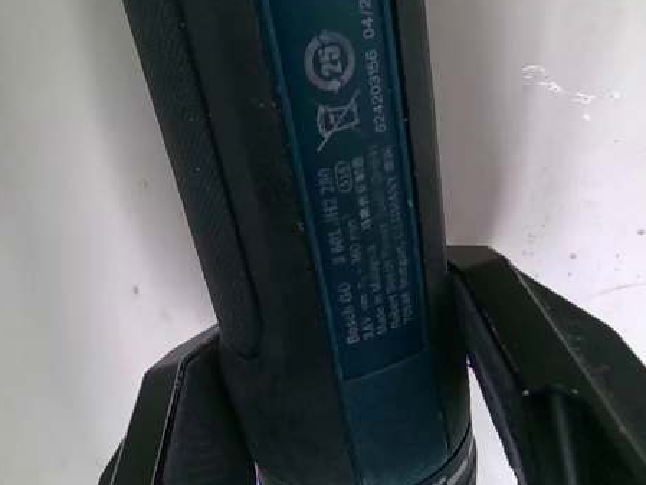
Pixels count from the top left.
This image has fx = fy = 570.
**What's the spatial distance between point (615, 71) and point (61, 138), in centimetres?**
Roughly 10.0 centimeters.

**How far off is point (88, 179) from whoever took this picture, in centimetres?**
11.0 centimeters.

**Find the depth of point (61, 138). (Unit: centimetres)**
Somewhere near 10.7 centimeters.

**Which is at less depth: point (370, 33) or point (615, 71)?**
I'd say point (370, 33).

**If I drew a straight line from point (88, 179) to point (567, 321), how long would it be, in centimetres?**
Roughly 8.9 centimeters.

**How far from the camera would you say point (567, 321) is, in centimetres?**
Maybe 7.1 centimeters.

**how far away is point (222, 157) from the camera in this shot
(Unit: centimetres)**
Depth: 6.7 centimeters.

